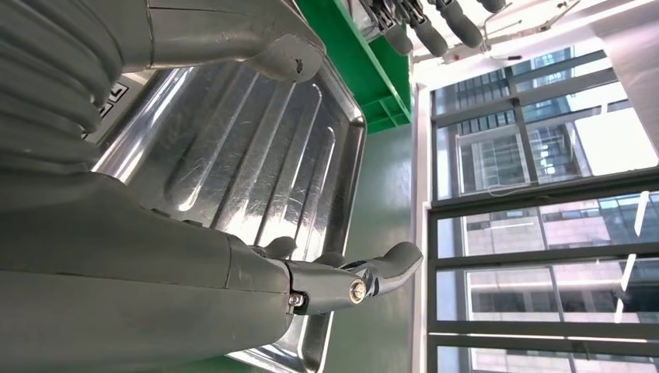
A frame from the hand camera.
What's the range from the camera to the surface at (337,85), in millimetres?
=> 396 millimetres.
